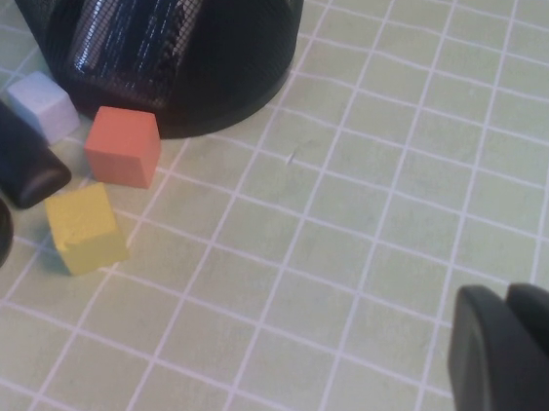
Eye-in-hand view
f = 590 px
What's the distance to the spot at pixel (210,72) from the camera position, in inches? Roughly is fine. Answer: About 16 in from the camera.
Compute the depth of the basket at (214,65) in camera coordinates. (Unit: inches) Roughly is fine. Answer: The depth is 16 in.
